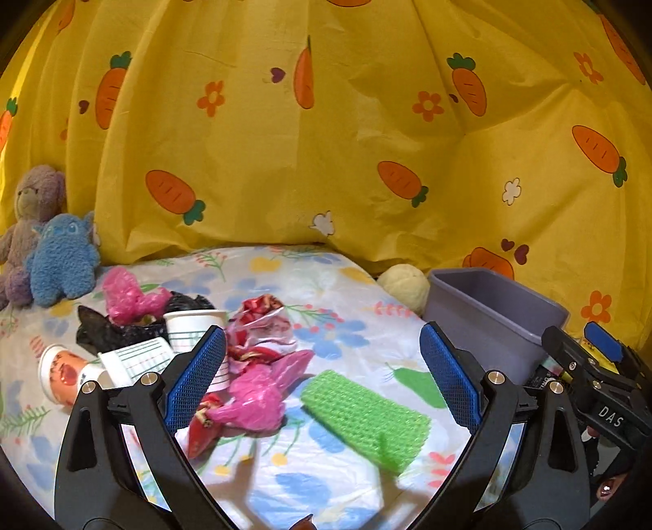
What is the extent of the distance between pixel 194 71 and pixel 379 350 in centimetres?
63.0

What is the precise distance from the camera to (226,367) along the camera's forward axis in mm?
211

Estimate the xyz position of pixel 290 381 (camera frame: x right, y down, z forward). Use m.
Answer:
(-0.032, 0.120, 0.223)

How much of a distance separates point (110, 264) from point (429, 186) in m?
0.812

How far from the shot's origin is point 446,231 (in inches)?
25.53

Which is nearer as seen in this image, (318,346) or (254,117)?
(318,346)

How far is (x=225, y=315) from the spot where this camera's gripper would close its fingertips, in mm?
134

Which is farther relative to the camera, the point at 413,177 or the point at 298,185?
the point at 413,177

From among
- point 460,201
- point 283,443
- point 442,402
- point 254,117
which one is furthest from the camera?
point 460,201

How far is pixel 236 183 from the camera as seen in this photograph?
46.1cm

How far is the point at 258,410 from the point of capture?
6.58 inches

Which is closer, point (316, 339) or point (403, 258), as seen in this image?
point (316, 339)

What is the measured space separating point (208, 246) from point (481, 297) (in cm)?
62.0

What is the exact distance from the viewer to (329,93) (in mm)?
460

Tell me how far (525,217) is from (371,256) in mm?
409

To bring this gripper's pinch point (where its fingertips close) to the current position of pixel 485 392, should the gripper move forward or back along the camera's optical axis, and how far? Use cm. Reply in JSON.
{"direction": "back", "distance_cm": 7.0}

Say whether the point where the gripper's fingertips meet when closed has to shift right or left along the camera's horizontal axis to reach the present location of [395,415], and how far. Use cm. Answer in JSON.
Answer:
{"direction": "right", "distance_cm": 6.5}

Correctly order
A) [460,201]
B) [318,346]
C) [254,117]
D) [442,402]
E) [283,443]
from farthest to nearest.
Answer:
[460,201], [254,117], [318,346], [442,402], [283,443]

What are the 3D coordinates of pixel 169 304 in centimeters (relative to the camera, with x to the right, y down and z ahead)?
(-20.3, 5.9, 28.0)

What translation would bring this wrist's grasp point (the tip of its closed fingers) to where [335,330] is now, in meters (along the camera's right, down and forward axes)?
(0.018, 0.063, 0.205)

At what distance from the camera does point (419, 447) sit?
6.05 inches

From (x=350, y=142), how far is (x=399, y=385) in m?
0.515

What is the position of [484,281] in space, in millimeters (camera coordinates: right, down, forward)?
(343, 45, 444)

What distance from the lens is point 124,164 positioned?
1.053 ft

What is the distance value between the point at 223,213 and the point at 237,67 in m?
0.312

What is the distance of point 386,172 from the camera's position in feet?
1.921

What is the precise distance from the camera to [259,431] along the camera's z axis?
182 mm
